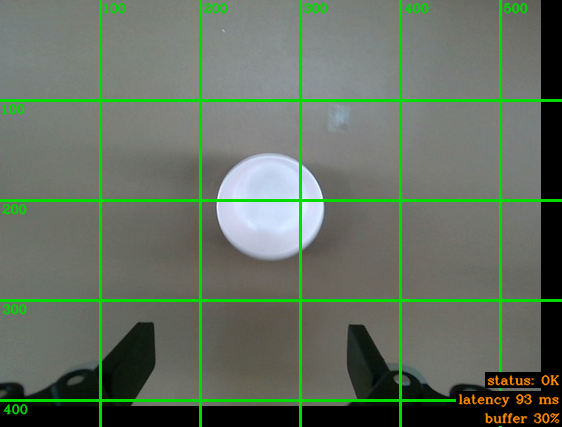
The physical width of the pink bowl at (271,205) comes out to 12.6 centimeters.
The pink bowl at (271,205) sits 40.1 centimeters from the camera.
